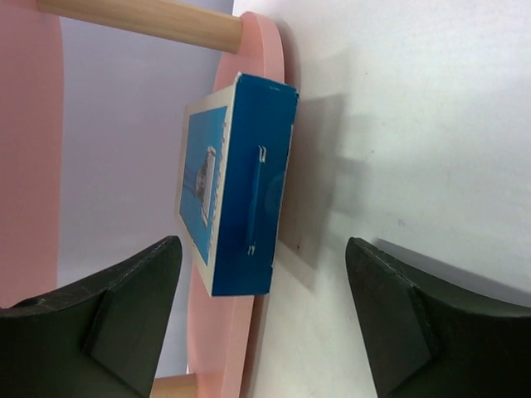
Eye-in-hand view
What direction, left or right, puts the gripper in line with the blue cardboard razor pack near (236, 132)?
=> left
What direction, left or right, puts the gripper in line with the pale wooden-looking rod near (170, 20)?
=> left
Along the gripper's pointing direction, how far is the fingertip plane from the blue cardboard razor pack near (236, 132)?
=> 4.9 centimeters
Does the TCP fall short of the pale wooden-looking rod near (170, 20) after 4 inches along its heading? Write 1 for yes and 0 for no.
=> 1
